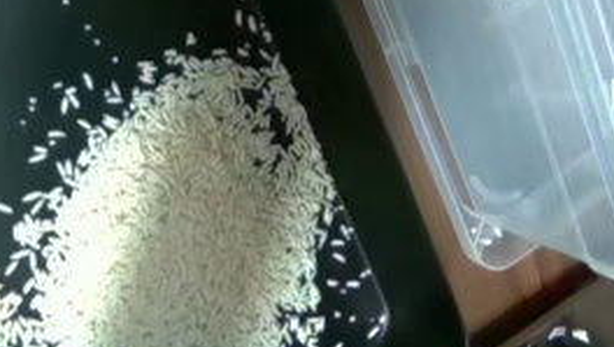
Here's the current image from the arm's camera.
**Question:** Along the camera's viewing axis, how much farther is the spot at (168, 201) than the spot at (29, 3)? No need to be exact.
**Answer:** around 41 millimetres

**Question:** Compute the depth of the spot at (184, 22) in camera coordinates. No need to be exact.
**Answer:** around 280 millimetres

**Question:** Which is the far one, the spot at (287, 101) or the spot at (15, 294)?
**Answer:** the spot at (287, 101)

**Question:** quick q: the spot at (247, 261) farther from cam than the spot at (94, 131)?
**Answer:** yes

